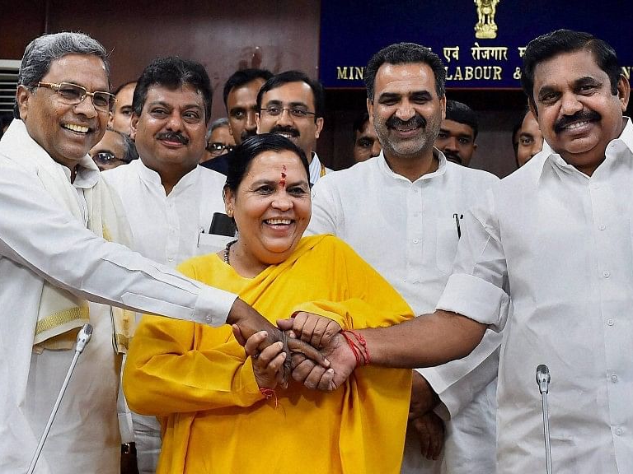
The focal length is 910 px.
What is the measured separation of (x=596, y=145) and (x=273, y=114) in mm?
1851

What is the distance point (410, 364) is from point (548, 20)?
4.88 metres

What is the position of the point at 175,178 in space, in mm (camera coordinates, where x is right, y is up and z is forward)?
(-569, 236, 3714)

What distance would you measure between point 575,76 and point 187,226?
170cm

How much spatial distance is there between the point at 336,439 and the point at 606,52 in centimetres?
133

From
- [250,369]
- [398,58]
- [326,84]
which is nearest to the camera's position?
[250,369]

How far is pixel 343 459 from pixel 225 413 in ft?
1.12

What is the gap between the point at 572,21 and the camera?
664 centimetres

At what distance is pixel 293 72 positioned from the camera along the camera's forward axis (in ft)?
13.8

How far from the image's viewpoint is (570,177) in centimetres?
255

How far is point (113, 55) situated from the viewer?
24.2ft

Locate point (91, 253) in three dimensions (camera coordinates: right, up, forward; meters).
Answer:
(-0.59, -0.04, 2.39)

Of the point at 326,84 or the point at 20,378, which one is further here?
the point at 326,84

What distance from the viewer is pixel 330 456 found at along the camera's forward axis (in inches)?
95.1

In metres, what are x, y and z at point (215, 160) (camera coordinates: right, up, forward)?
(-0.47, 0.36, 4.26)

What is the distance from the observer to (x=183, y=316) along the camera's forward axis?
2368 mm

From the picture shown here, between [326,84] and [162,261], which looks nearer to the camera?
[162,261]

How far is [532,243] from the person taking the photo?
2524 mm

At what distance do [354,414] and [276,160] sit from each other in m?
0.78

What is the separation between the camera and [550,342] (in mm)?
2468

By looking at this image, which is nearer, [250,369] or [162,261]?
[250,369]

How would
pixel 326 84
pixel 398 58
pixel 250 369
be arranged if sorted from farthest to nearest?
pixel 326 84, pixel 398 58, pixel 250 369

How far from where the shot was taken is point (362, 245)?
321 centimetres
